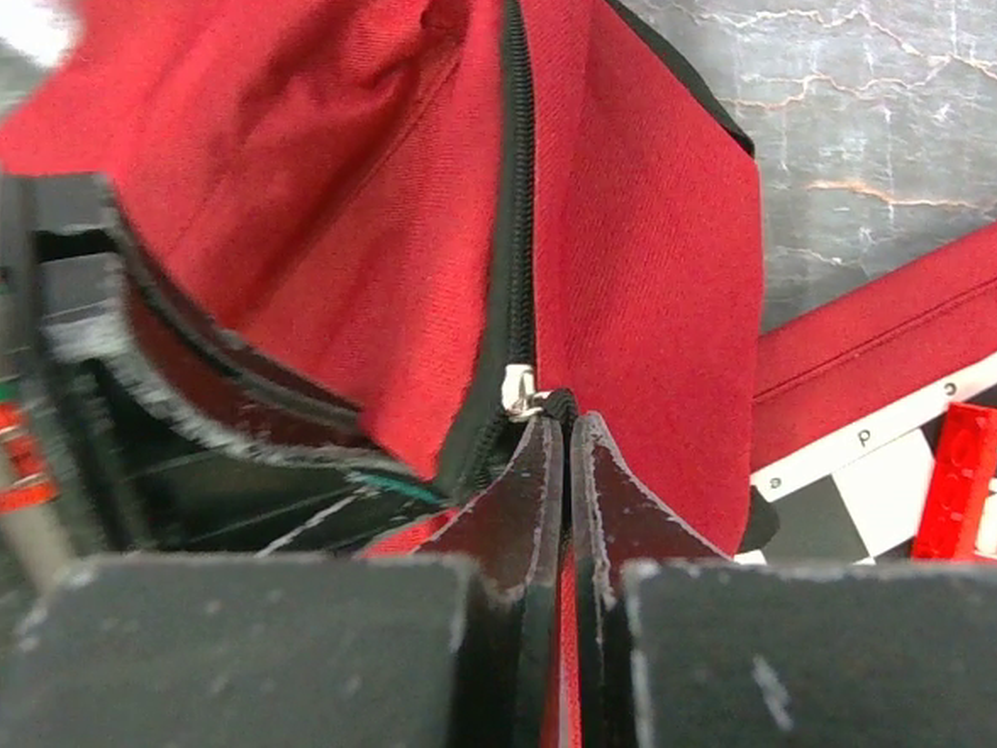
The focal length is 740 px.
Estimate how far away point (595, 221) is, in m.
0.24
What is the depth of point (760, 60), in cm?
28.4
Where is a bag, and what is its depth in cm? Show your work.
Pixel: (378, 48)
Endpoints: (0, 128), (760, 260)
Apparent size = sqrt((760 - 0)**2 + (260 - 128)**2) = 771 px
Physical size ~ 29.2 cm
Distance = focal length * physical size / apparent size = 740 * 29.2 / 771 = 28.0 cm
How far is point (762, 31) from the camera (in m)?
0.28
